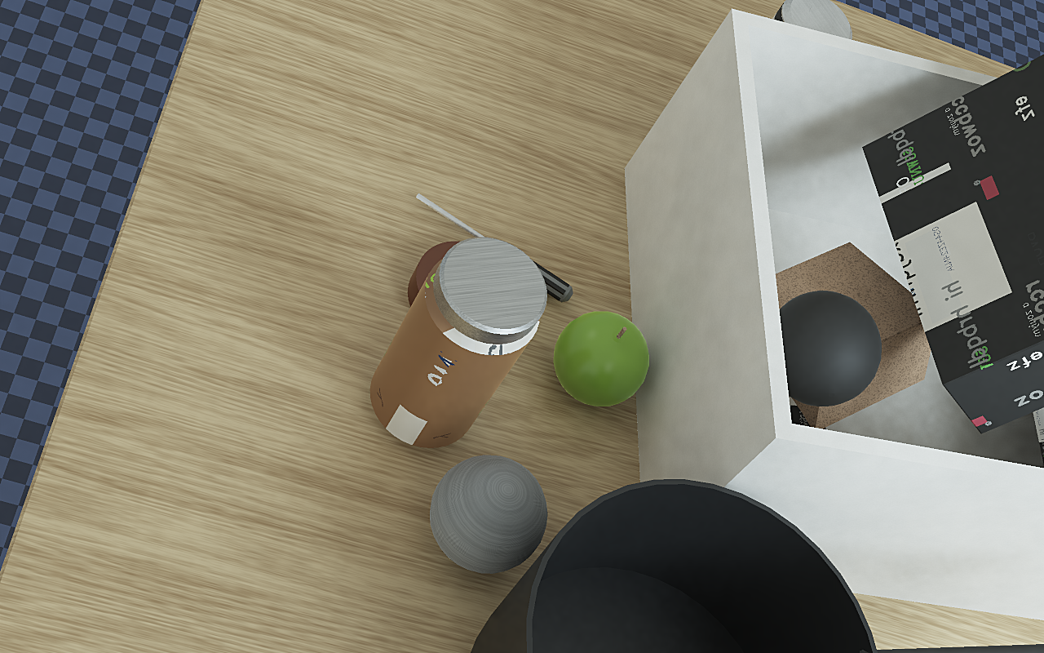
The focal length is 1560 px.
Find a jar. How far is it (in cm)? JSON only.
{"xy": [457, 341], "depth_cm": 82.9}
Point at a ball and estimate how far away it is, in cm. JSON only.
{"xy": [488, 513], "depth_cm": 85.0}
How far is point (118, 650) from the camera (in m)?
0.806
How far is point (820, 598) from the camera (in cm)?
85.9
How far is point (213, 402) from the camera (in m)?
0.897
